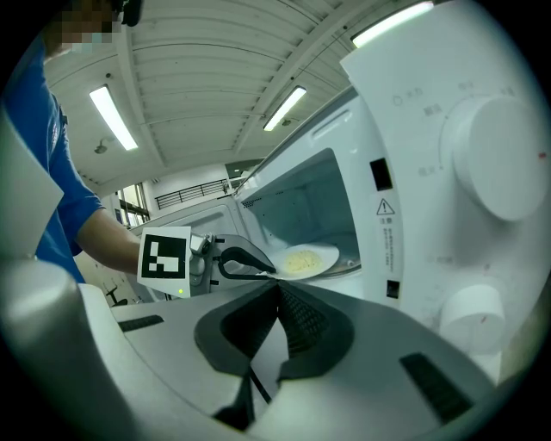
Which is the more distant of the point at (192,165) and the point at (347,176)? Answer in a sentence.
The point at (192,165) is deeper.
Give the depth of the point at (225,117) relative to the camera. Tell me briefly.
Close to 2.010 m.
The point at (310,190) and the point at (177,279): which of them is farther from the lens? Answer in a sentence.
It would be the point at (310,190).
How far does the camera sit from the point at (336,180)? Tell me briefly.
0.358 m.
